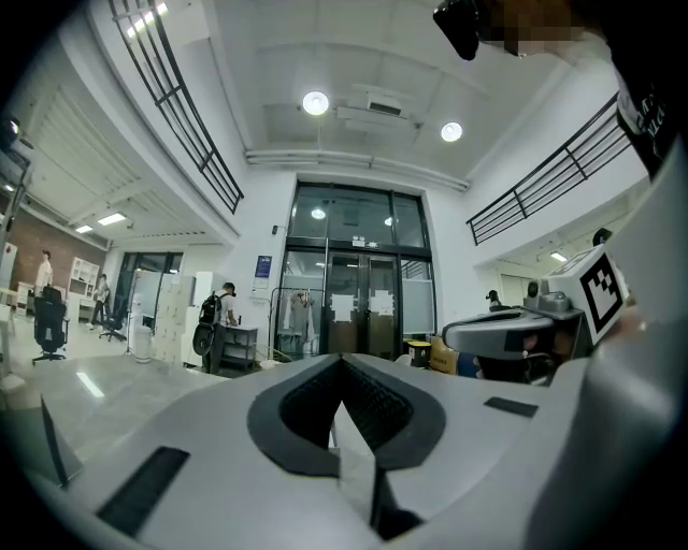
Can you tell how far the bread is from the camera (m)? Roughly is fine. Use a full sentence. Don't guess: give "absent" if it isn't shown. absent
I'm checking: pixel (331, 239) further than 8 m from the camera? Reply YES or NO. NO
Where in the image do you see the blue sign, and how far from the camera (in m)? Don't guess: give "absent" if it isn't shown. (264, 266), 3.0 m
